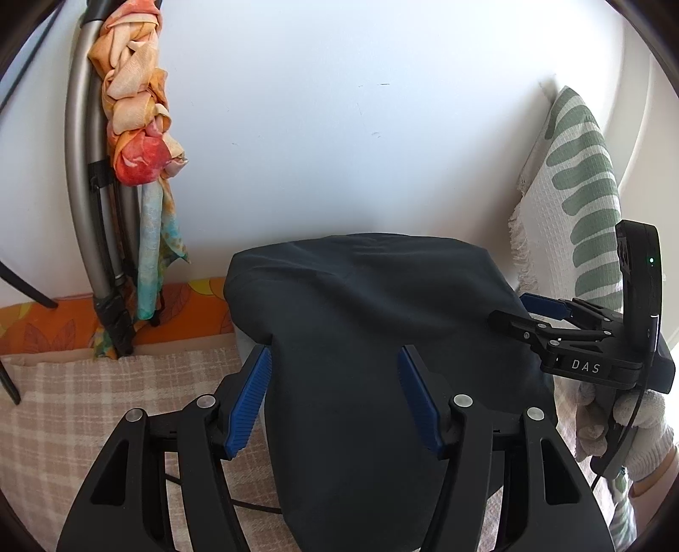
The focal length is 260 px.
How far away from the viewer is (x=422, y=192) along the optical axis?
1.039 ft

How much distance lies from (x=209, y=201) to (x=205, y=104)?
0.301 ft

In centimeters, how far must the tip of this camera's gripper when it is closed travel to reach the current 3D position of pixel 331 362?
3.7

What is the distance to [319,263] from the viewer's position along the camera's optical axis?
223mm

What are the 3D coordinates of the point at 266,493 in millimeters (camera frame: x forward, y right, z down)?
(140, -51, 153)

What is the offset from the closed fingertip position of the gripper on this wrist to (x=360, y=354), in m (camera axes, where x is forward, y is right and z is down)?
(0.046, 0.017, 0.015)

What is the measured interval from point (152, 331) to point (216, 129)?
19.7 cm

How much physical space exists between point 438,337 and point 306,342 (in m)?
0.105

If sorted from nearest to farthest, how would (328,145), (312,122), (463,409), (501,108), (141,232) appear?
(463,409) → (141,232) → (312,122) → (328,145) → (501,108)

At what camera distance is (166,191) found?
15.2 cm

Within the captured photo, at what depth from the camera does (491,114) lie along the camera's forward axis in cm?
25.6

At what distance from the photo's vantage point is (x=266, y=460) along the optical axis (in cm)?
16.0

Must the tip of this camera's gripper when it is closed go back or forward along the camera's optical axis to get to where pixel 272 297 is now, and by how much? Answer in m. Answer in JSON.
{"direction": "forward", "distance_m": 0.052}

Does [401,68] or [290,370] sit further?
[401,68]

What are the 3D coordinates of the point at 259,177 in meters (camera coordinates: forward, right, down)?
(0.222, -0.071, -0.097)

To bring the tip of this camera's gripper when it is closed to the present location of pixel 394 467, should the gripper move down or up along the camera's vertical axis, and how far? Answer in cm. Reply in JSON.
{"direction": "down", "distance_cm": 7.7}

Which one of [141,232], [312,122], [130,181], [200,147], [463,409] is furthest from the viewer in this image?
[312,122]

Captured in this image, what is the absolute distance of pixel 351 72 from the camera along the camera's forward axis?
7.00 inches

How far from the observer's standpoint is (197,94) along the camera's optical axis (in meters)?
0.144

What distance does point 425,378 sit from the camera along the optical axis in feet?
0.286

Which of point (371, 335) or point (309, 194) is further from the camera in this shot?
point (309, 194)

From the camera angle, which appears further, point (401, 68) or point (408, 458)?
point (401, 68)

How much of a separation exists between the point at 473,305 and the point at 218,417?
0.663 feet

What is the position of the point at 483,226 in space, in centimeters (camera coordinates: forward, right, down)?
(43.3, 28.1, -10.7)

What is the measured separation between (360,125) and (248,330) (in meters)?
0.211

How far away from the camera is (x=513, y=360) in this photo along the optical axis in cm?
16.7

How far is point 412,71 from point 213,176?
0.725 feet
